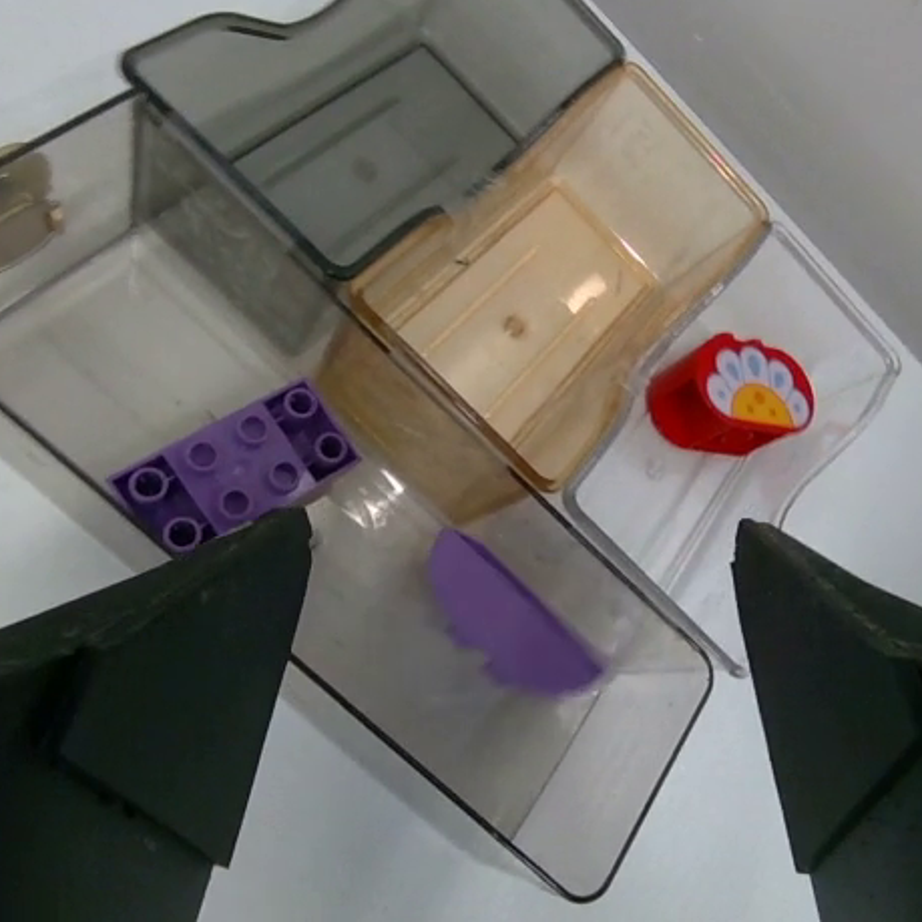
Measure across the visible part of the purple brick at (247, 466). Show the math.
Actual size ≈ 6.1 cm
Endpoints: (142, 519), (336, 422)
Apparent size = √((336 − 142)² + (519 − 422)²) = 217 px
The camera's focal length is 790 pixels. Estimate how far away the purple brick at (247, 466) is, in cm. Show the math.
Distance = focal length × actual size ÷ apparent size = 790 × 6.1 ÷ 217 = 22.2 cm
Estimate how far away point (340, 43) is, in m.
0.288
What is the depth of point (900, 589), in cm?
37.1
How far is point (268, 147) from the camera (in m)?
0.282
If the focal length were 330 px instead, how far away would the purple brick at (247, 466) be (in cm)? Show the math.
Distance = focal length × actual size ÷ apparent size = 330 × 6.1 ÷ 217 = 9.3 cm
